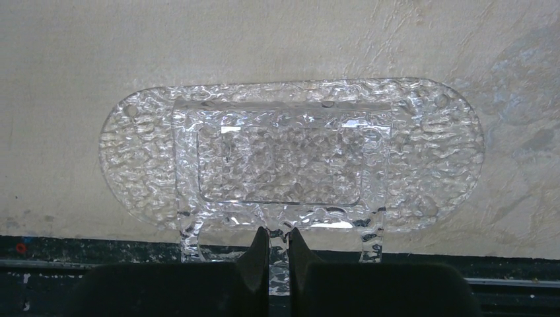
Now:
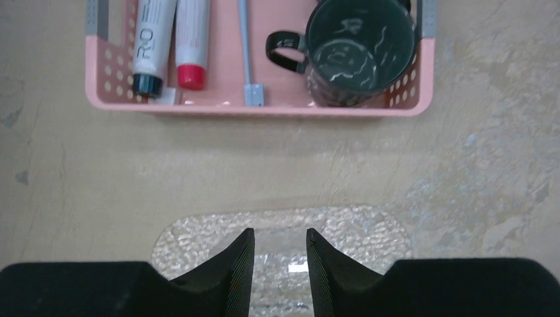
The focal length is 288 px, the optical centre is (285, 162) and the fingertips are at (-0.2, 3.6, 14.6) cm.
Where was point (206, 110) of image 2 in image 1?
out of view
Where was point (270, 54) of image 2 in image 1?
out of view
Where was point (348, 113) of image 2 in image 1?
out of view
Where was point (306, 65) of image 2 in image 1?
out of view
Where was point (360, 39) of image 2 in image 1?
out of view
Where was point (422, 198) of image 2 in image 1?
[516, 72]
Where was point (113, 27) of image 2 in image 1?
out of view
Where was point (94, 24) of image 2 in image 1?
out of view
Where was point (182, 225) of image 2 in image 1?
[140, 102]
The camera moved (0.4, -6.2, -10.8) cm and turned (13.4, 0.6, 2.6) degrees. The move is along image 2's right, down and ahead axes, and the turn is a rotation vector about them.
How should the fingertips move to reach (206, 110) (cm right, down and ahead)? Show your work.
Same point in image 1: out of view, so can't triangulate
Estimated depth ≈ 24.3 cm
Right of the camera = (x - centre x) × depth / focal length = (206 - 285) × 24.3 / 288 = -6.7 cm
Down from the camera = (y - centre y) × depth / focal length = (110 - 162) × 24.3 / 288 = -4.4 cm
From the fingertips = (right, down, depth) - fingertips = (-6.7, -4.4, 24.3) - (-0.2, 3.6, 14.6) = (-6.5, -8.0, 9.7) cm
Would closing now pinch that exact spot? no
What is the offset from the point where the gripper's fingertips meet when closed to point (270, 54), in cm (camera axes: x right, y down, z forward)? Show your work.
Same point in image 1: out of view, so can't triangulate
Estimated depth ≈ 25.9 cm
Right of the camera = (x - centre x) × depth / focal length = (270 - 285) × 25.9 / 288 = -1.3 cm
Down from the camera = (y - centre y) × depth / focal length = (54 - 162) × 25.9 / 288 = -9.7 cm
From the fingertips = (right, down, depth) - fingertips = (-1.3, -9.7, 25.9) - (-0.2, 3.6, 14.6) = (-1.1, -13.3, 11.3) cm
Would closing now pinch that exact spot? no
